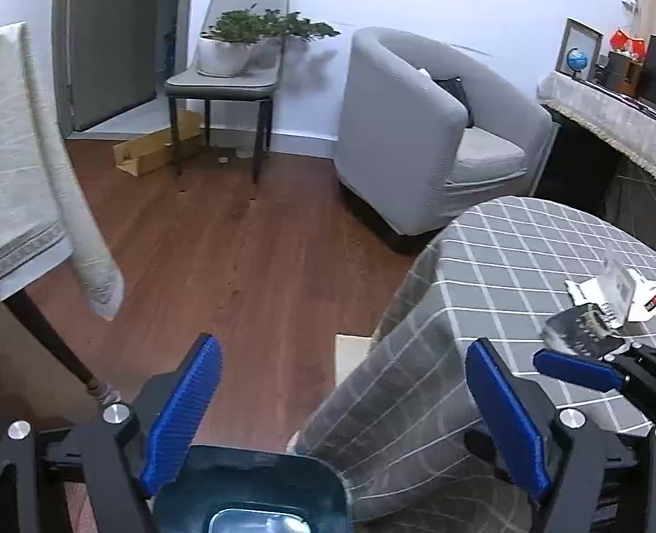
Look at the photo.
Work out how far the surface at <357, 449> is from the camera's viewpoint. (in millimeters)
Around 437 millimeters.

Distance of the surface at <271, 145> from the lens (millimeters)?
Around 1717 millimeters.

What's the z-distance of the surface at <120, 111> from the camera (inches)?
Around 80.9 inches.

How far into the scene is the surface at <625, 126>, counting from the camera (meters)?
Around 0.945 meters.

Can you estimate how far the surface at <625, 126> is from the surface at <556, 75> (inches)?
Around 22.2 inches.

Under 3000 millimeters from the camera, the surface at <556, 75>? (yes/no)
Yes.

